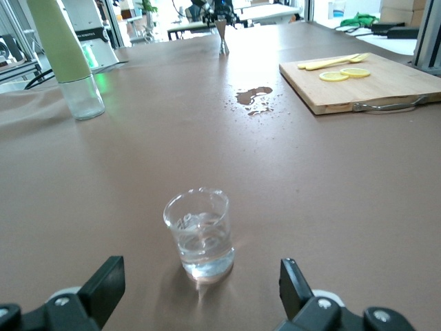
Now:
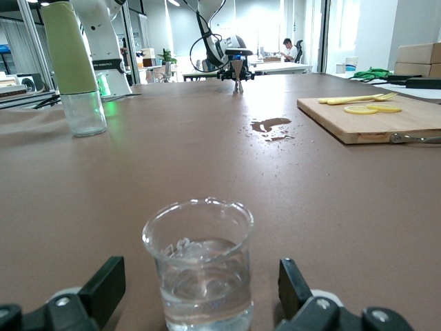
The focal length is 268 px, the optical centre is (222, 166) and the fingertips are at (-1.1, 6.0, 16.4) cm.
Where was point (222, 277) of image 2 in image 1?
[213, 235]
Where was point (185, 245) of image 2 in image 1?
[189, 217]
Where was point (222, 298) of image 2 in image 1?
[214, 247]
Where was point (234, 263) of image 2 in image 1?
[220, 226]
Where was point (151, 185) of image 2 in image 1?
[155, 168]
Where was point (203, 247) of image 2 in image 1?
[199, 218]
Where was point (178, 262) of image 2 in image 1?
[185, 231]
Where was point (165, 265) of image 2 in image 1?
[177, 232]
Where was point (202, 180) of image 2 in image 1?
[195, 159]
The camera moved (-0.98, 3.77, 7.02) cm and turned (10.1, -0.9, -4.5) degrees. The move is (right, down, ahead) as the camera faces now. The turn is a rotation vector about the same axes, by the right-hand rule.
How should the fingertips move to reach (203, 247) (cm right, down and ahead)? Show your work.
Same point in image 1: (199, 218)
Lens distortion: small
With the camera's turn undone = (199, 218) rotated by (-10.1, 0.9, 4.5) degrees = (196, 267)
Shift in y = 267 - 247 = 20 px
Pixels from centre = 267 - 166 = 101 px
Depth = (focal length × move down - pixels from centre × move ahead) / shift = (268 × 3.77 - 101 × 7.02) / 20 = (1010.36 - 709.02) / 20 = 301.34 / 20 = 15.1 cm
Right of the camera = (x - centre x) × depth / focal length = (203 - 222) × 15.1 / 268 = -1.1 cm
Down from the camera = (y - centre y) × depth / focal length = (247 - 166) × 15.1 / 268 = 4.6 cm
Offset = (right, down, depth) - fingertips = (-1.1, 4.6, 15.1) - (-1.1, 6.0, 16.4) = (0.0, -1.4, -1.3) cm
Would the fingertips close on that exact spot? maybe
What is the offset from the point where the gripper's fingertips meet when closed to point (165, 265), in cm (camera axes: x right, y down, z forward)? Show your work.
Same point in image 1: (177, 232)
Lens distortion: small, but there's too little parallax to triangulate reliably
Depth by eye ≈ 15.8 cm
Right of the camera = (x - centre x) × depth / focal length = (165 - 222) × 15.8 / 268 = -3.4 cm
Down from the camera = (y - centre y) × depth / focal length = (265 - 166) × 15.8 / 268 = 5.8 cm
Offset = (right, down, depth) - fingertips = (-3.4, 5.8, 15.8) - (-1.1, 6.0, 16.4) = (-2.3, -0.2, -0.6) cm
Would the fingertips close on that exact spot? maybe
